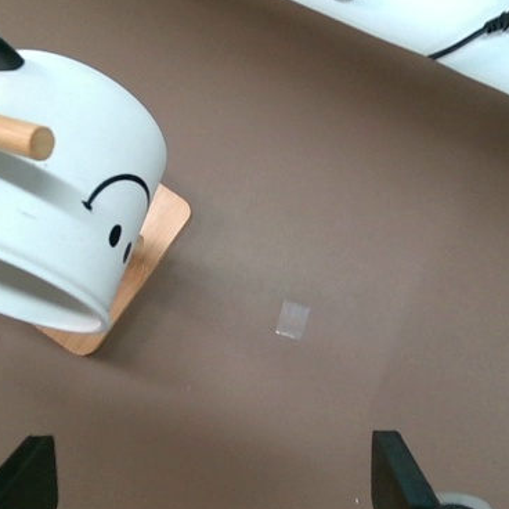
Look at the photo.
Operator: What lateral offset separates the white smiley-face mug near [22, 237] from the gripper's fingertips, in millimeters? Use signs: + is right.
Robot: -64
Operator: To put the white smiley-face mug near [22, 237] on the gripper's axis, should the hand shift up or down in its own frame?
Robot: up
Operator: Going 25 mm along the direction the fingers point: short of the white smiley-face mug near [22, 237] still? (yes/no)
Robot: No.
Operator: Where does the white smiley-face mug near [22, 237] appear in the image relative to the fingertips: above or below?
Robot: Above.
